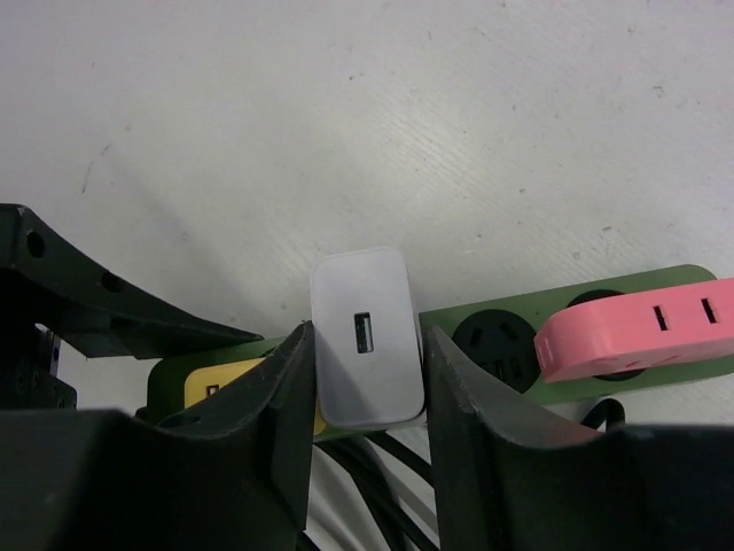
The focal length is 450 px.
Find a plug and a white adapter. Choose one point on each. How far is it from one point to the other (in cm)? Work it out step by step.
Plug: at (658, 327), depth ≈ 12.6 cm
White adapter: at (365, 321), depth ≈ 14.2 cm
Gap in the image plane ≈ 8.3 cm
Depth gap = 14.2 - 12.6 = 1.6 cm
Straight-line distance = sqrt(gap in the image plane^2 + depth gap^2) = sqrt(8.3^2 + 1.6^2) = 8.5 cm
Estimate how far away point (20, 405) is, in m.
0.142
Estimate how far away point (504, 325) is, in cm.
17.3
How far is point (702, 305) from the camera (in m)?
0.126
